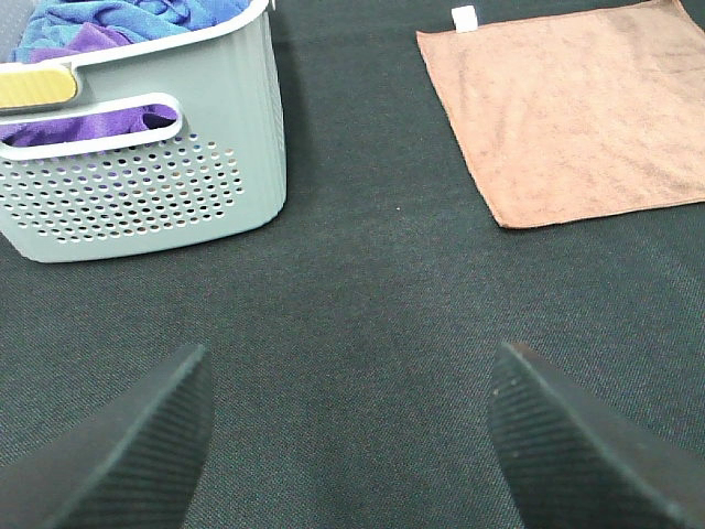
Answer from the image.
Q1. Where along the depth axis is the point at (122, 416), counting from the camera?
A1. Roughly 0.09 m from the viewpoint.

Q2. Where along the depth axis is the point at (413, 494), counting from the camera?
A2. Roughly 0.33 m from the viewpoint.

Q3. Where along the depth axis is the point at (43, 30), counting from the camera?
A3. Roughly 0.51 m from the viewpoint.

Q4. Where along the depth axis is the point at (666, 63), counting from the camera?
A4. Roughly 0.61 m from the viewpoint.

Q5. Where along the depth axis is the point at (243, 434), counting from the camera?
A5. Roughly 0.36 m from the viewpoint.

